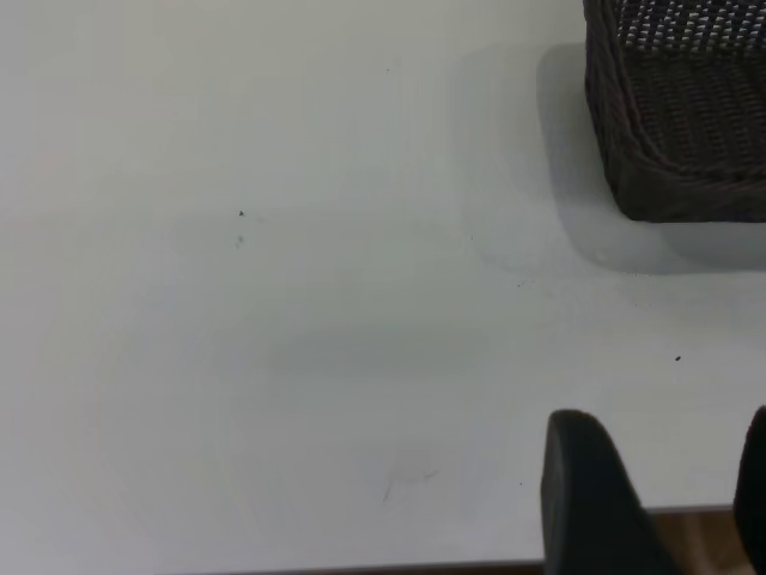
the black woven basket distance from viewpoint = 21.2in.
